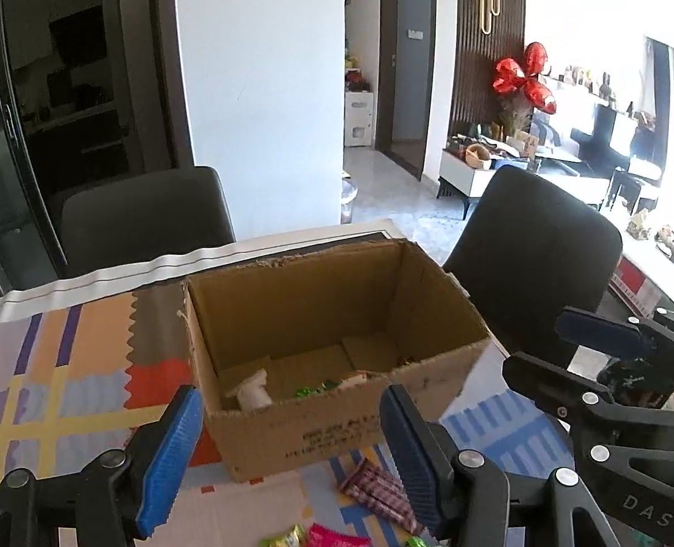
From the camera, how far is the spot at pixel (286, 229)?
60.4 in
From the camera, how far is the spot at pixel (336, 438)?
10.9 in
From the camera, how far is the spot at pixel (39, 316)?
17.3 in
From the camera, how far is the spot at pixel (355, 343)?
16.9 in
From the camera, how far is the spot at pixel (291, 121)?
49.4 in
